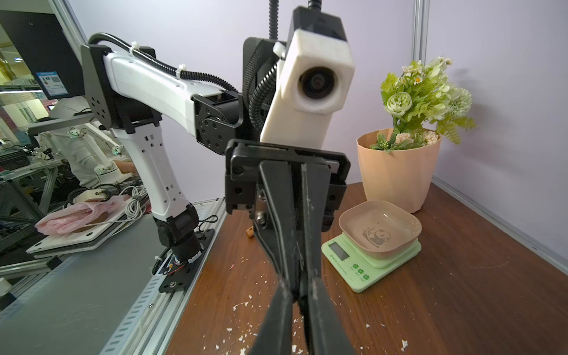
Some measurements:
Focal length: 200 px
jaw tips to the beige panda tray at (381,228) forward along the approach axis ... 11 inches
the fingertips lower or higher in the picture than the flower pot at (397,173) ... lower
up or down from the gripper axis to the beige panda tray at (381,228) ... down
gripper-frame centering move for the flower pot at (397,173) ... right by 9 inches, down by 4 inches
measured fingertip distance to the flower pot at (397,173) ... 17 inches
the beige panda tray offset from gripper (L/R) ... right by 8 inches
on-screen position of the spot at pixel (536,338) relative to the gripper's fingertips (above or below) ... below
